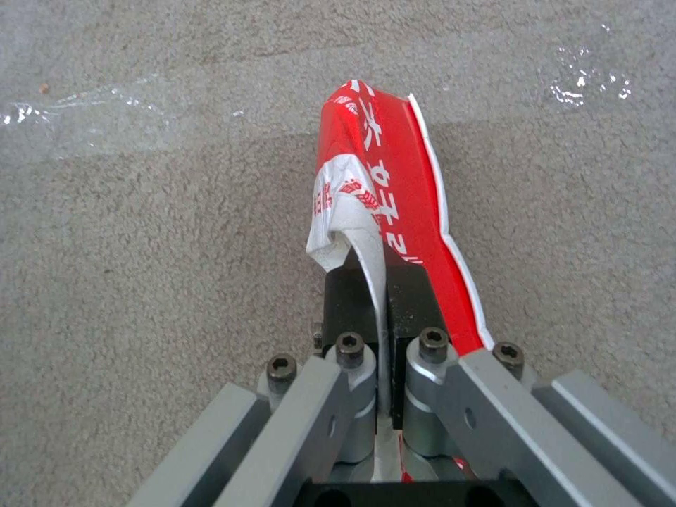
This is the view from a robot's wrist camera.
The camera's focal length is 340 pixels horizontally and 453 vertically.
[request] Under 4 inches from the camera, the red wrapper at pixel (x=393, y=191)? Format: JSON
[reply] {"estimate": false}
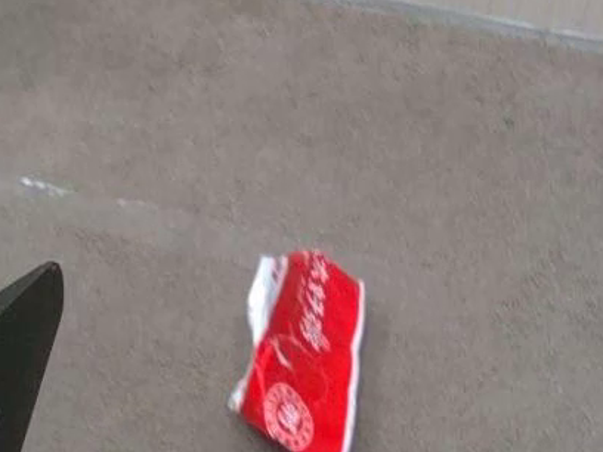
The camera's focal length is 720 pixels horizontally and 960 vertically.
[request] Under 10 inches from the camera, the crumpled red-and-white wrapper at pixel (x=302, y=365)? Format: JSON
[reply] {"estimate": false}
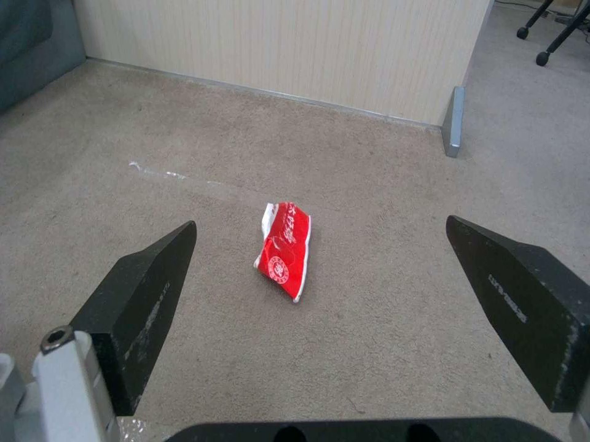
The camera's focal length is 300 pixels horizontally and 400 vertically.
[request] Under 25 inches from the camera, the point at (x=496, y=72)? Format: JSON
[reply] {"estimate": false}
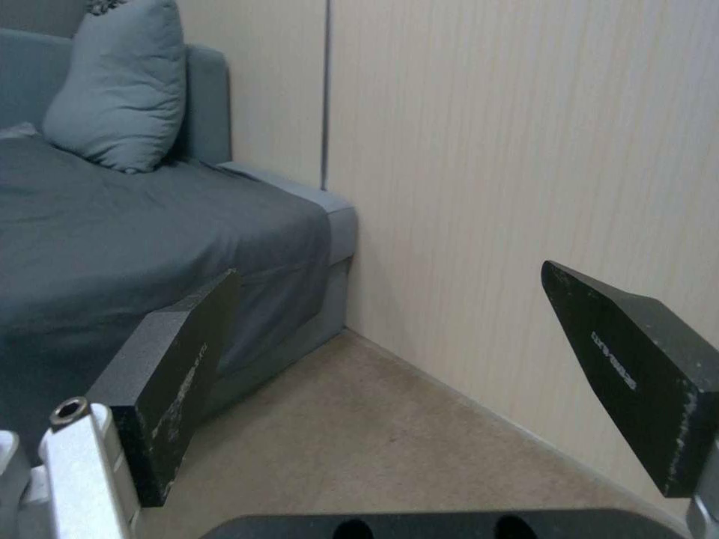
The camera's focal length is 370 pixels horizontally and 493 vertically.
[request] Under 20 inches from the camera, the point at (x=415, y=62)? Format: JSON
[reply] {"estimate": false}
